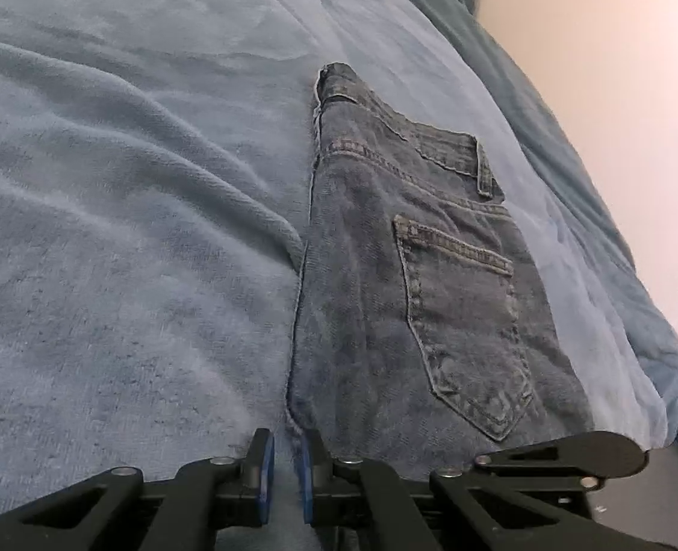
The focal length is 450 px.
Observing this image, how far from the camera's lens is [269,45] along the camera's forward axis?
0.954 feet

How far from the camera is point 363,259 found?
22.5 centimetres

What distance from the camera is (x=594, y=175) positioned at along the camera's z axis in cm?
103.4

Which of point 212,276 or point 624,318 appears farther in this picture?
point 624,318

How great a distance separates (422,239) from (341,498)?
192mm

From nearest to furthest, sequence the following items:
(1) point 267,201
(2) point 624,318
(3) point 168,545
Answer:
(3) point 168,545 → (1) point 267,201 → (2) point 624,318

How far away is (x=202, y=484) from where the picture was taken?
0.276 feet

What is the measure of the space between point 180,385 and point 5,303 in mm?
64

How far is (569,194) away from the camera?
2.976ft

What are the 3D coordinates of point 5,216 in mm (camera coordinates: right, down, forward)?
(-109, -23, 119)

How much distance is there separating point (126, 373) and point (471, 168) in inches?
11.88

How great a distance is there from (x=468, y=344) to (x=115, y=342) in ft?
0.60

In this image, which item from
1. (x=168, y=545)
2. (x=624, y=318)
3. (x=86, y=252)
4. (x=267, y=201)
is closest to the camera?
(x=168, y=545)

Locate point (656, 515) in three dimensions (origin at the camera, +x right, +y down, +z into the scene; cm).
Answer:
(12.0, 8.2, 11.7)

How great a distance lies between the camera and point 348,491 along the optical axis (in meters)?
0.09

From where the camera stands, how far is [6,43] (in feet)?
0.49

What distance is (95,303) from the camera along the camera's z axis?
0.13 m

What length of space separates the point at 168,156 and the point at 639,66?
1308mm

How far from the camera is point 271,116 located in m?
0.25

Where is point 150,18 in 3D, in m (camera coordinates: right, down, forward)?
(-0.110, -0.162, 0.227)

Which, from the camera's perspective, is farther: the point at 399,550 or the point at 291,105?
the point at 291,105

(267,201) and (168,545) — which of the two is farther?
(267,201)

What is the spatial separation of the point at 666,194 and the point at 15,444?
1.25 meters
